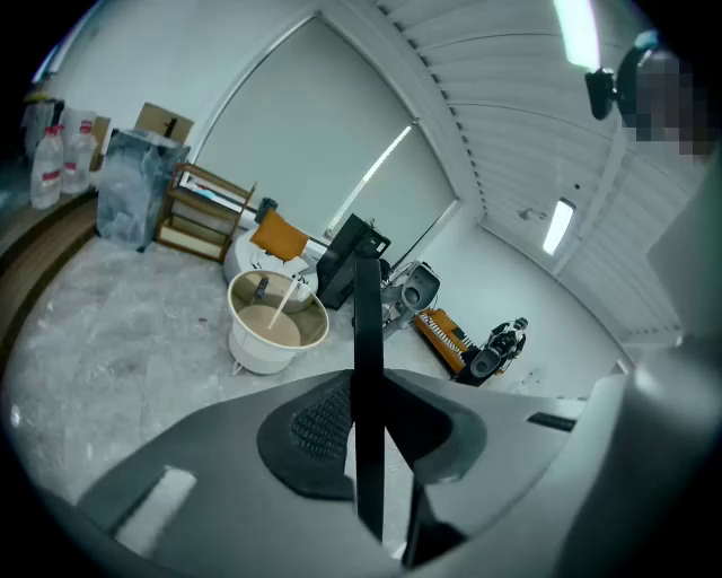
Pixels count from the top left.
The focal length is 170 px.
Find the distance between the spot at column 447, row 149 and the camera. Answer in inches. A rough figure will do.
76 inches
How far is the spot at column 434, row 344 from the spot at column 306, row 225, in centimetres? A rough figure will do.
295 centimetres
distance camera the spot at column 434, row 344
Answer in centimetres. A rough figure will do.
297 centimetres
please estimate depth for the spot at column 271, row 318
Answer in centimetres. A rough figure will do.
109 centimetres
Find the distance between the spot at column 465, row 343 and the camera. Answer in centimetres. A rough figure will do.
301 centimetres
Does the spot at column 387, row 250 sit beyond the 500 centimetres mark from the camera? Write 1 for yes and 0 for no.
0
